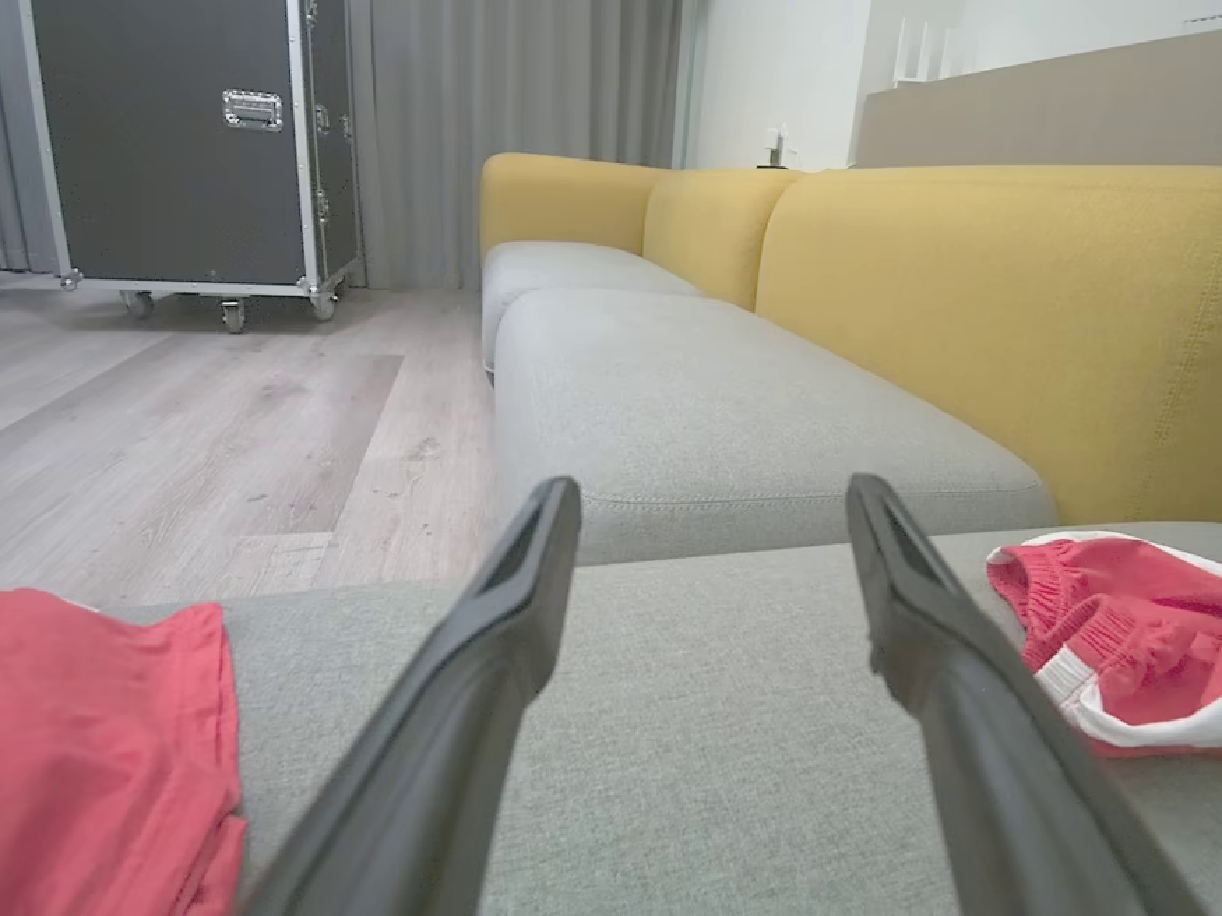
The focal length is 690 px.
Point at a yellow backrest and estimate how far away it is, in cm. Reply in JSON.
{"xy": [1120, 310], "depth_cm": 72.5}
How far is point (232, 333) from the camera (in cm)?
217.6
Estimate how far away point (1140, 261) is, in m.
0.708
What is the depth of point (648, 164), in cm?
346.1
